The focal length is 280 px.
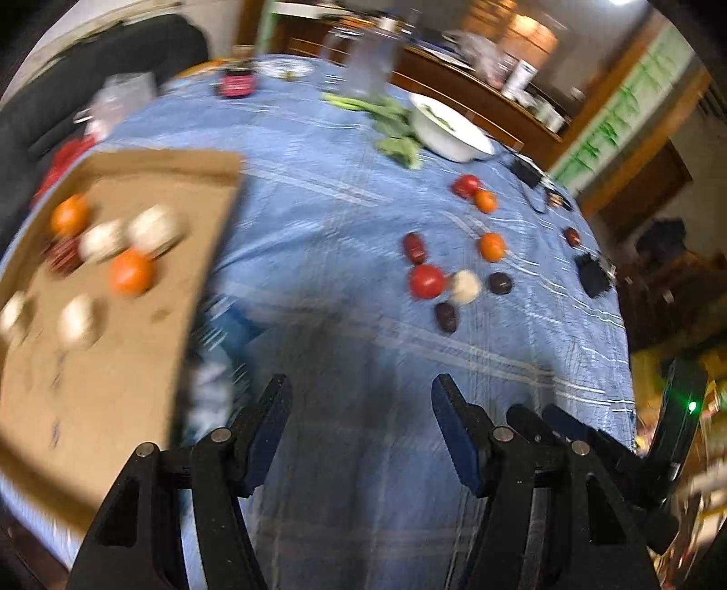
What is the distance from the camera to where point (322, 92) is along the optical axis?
375mm

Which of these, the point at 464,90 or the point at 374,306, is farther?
the point at 464,90

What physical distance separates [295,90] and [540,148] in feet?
2.73

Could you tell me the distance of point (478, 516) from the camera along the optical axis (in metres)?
0.16

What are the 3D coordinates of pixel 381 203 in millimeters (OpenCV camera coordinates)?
(19, -105, 273)

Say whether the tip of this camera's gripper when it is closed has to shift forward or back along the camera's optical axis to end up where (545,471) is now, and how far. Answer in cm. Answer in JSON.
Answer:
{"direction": "back", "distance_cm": 7.6}

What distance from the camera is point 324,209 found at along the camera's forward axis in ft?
0.81

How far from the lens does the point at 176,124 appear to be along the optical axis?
0.797 feet

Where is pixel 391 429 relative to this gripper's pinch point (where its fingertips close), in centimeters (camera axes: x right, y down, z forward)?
(2.0, 5.0, 4.6)

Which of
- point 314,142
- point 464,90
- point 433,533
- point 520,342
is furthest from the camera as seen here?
point 464,90

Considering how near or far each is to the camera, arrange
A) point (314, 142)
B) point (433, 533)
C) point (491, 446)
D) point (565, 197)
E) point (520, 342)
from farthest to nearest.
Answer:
point (565, 197) > point (314, 142) > point (520, 342) > point (433, 533) > point (491, 446)

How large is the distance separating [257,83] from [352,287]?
1.404 feet

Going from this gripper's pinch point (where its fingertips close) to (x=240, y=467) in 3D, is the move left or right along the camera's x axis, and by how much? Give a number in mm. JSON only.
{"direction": "left", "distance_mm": 34}

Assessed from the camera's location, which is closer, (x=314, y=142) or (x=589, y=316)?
(x=314, y=142)

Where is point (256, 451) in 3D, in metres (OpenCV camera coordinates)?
(-0.032, 0.045, 0.073)

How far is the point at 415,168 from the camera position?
329 mm

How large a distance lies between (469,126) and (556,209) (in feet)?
0.87

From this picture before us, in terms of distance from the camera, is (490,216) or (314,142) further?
(490,216)

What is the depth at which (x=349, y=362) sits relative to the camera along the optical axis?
0.621 feet

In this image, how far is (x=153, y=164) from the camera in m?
0.18

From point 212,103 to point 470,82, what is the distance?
0.78 metres

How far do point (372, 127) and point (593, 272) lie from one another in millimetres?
419

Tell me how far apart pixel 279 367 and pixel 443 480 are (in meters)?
0.14

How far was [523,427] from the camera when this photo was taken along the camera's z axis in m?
0.16

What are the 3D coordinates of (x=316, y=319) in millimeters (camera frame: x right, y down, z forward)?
(-33, 10, 196)

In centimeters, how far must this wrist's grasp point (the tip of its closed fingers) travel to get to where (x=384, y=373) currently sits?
6.7

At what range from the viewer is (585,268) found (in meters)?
0.36
